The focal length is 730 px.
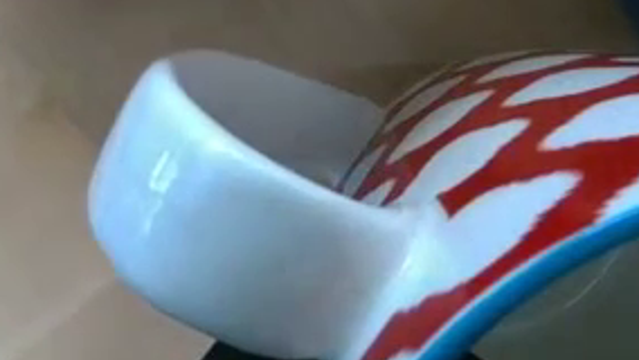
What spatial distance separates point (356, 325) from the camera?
78 millimetres

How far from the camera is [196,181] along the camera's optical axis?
2.99 inches

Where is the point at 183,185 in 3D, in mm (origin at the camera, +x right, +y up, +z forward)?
(-15, -1, 77)

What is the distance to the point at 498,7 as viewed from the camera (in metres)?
0.174

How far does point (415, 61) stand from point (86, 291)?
11.9 centimetres

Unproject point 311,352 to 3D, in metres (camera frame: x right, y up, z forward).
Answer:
(-0.001, -0.018, 0.077)

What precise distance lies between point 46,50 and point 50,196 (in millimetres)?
43

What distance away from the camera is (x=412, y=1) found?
17.1cm

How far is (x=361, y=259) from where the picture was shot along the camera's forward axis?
0.077 metres

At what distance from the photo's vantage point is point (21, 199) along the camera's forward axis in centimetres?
20.9

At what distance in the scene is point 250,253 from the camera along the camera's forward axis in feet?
0.252

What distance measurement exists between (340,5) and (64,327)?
5.00 inches

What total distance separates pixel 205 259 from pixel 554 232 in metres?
0.035

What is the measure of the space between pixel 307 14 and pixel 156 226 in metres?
0.102

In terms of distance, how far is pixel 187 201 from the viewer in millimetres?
77

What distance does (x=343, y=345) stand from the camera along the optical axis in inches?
3.09

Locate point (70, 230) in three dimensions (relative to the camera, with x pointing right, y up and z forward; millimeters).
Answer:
(-74, -15, 212)
